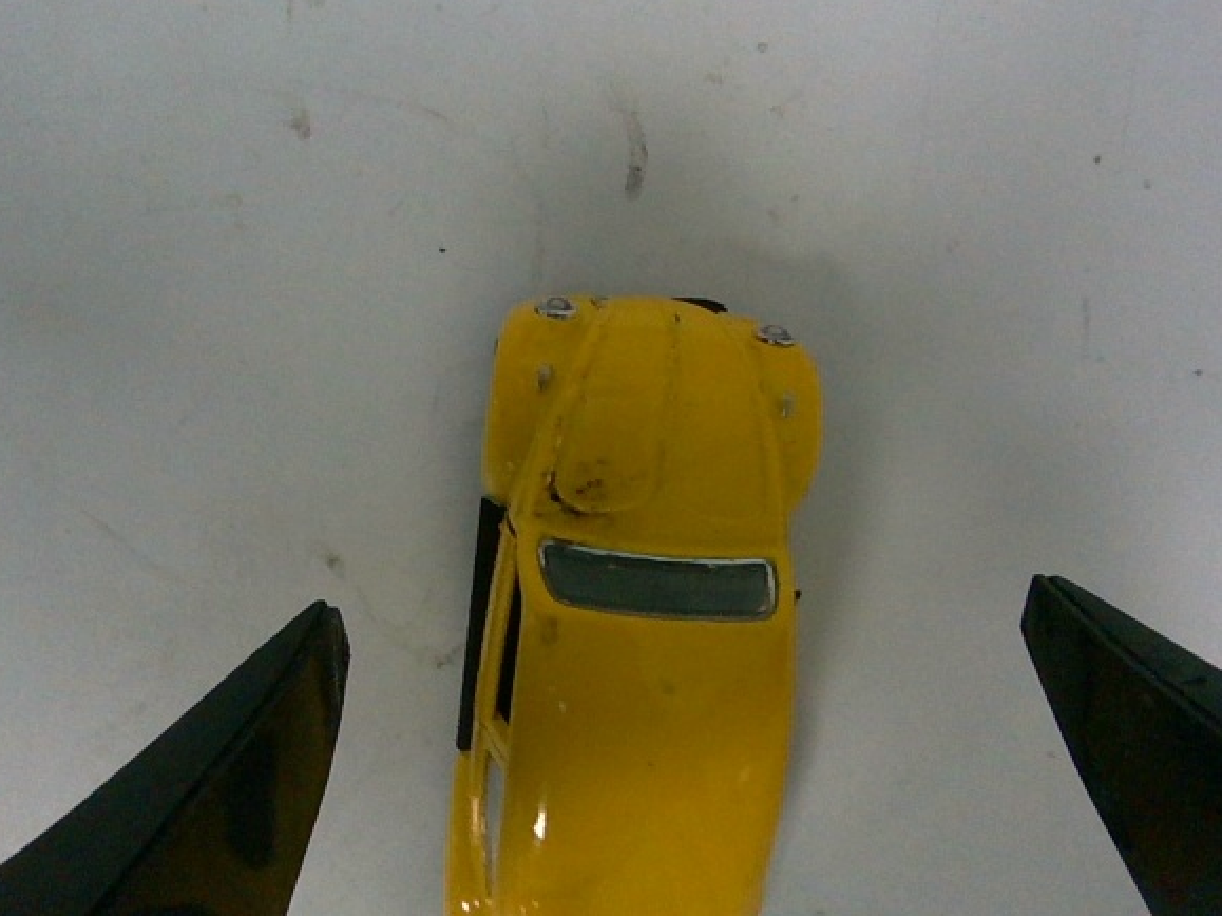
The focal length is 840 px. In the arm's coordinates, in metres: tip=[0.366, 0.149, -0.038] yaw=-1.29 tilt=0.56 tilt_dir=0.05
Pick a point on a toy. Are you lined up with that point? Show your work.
Toy: pixel (634, 729)
Going straight down, the gripper lands at: (647, 607)
Error right in the picture ≈ -0.003 m
Error up in the picture ≈ -0.013 m
Picture right, in the arm's axes = (cos(yaw), sin(yaw)) = (cos(-1.29), sin(-1.29)) = (0.277, -0.961)
Picture up, in the arm's axes = (-sin(yaw), cos(yaw)) = (0.961, 0.277)
Move = error right × picture right + error up × picture up = -0.003 × (0.277, -0.961) + (-0.013) × (0.961, 0.277) = (-0.013, -0.001) m
New position = tip + move = (0.366, 0.149) + (-0.013, -0.001) = (0.353, 0.148) m
Distance to move = √((-0.013)² + (-0.001)²) = 0.013 m
Lined up (within 0.02 m)? 0.013 < 0.02, so yes
